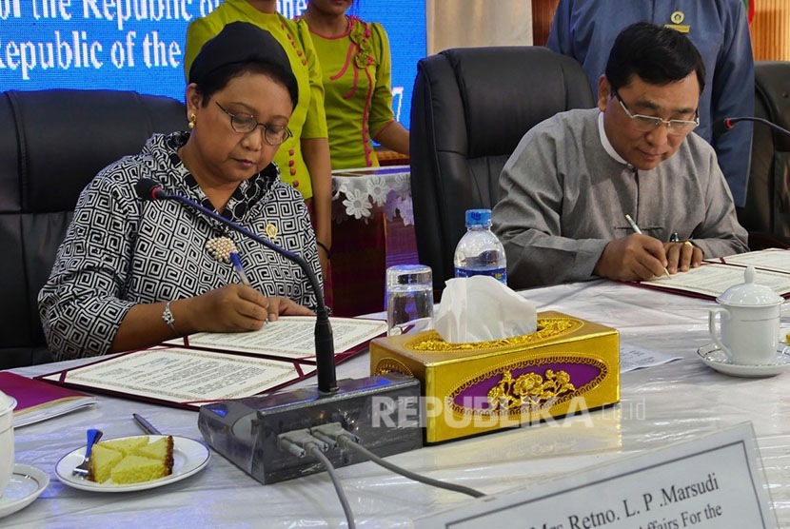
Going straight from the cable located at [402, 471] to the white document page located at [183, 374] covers 0.6 m.
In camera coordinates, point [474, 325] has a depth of 1.6 m.
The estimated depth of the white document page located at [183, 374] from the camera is 1.9 m.
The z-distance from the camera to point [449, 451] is 1.6 m.
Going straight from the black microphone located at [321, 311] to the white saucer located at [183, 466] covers 0.2 m.
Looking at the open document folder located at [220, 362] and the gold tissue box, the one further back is the open document folder.
